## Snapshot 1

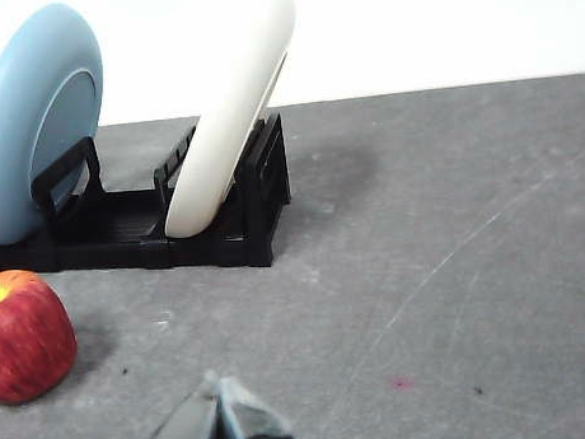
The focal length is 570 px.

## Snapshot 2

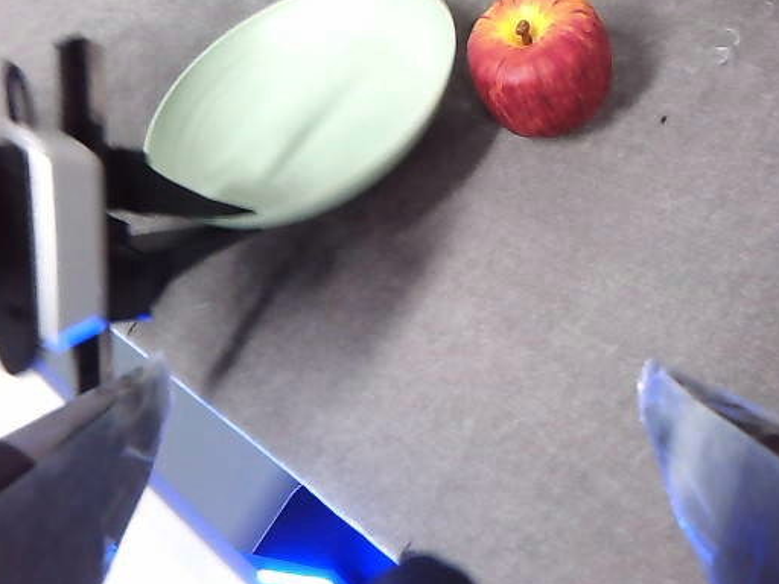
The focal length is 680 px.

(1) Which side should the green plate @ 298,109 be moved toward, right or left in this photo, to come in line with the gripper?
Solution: right
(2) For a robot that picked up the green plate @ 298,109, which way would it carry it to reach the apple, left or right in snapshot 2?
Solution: right
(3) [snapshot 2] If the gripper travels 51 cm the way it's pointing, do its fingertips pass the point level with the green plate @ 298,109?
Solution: yes
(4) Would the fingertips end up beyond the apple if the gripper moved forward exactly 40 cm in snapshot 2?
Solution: yes
